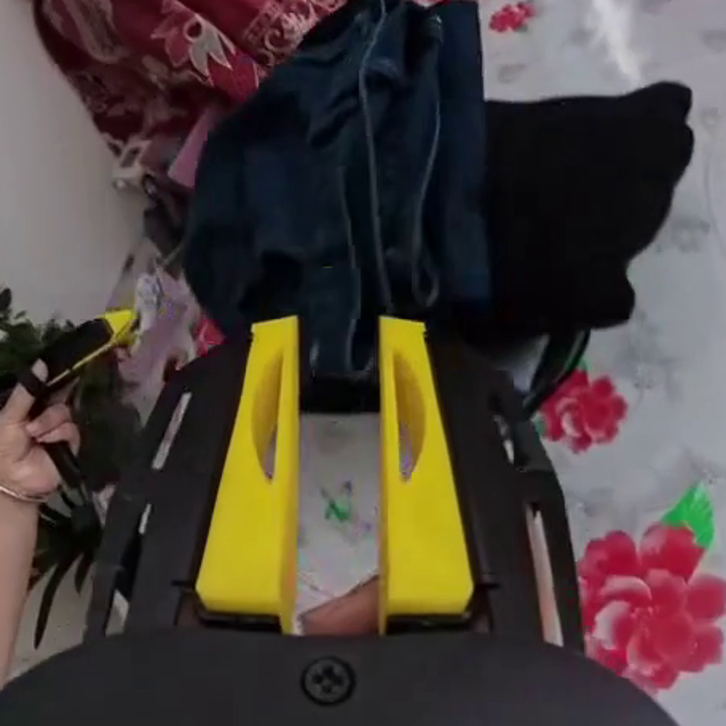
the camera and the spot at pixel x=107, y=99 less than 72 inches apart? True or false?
true
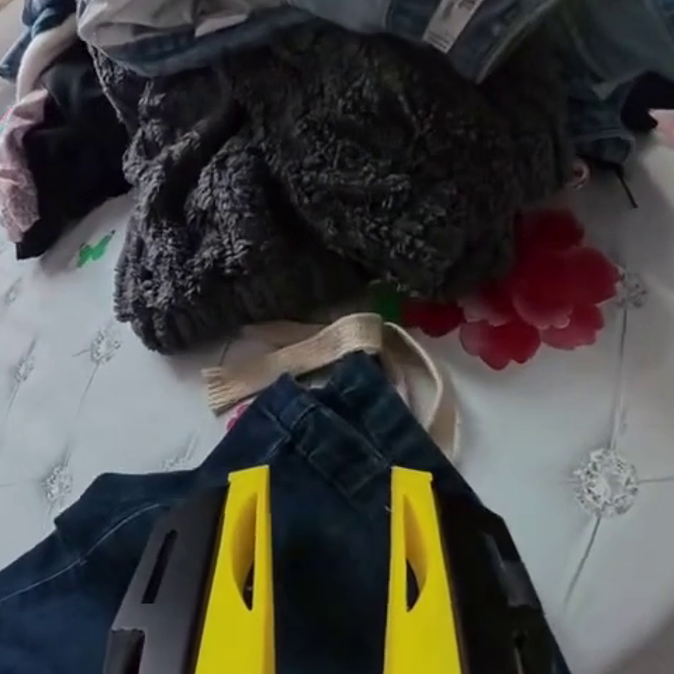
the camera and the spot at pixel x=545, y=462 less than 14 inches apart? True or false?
true
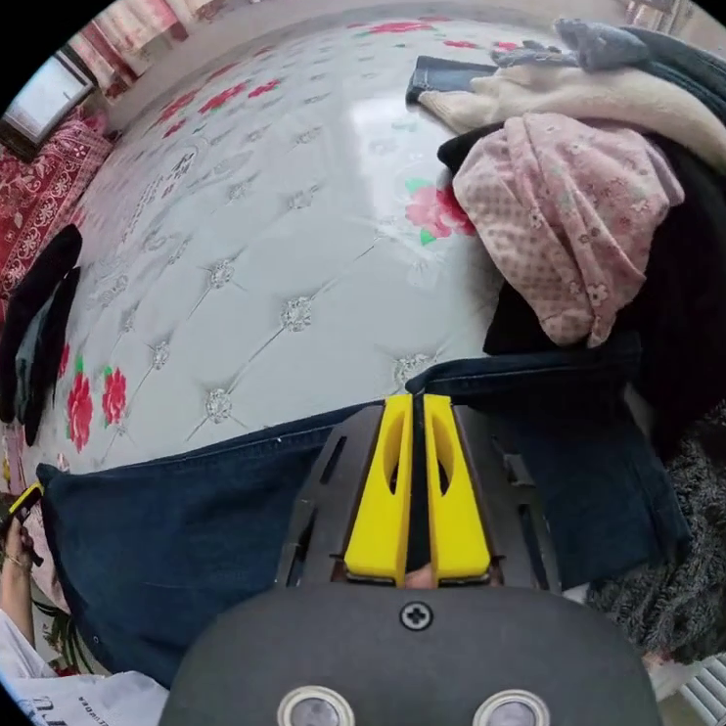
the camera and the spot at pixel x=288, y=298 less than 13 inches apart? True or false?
true
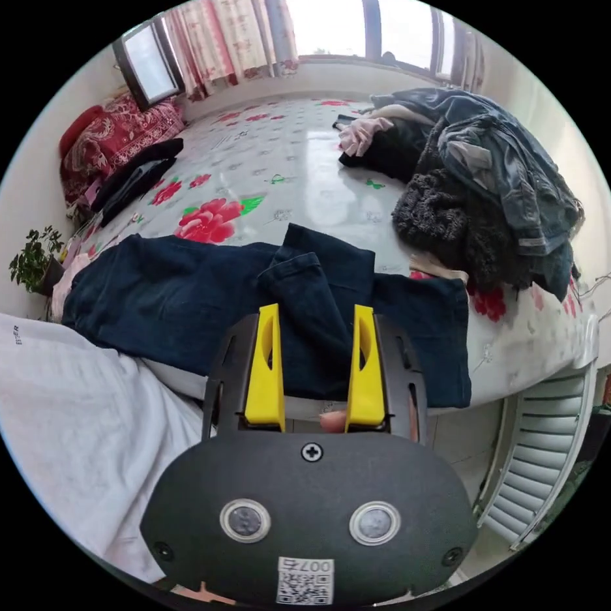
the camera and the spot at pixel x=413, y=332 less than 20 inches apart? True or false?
true
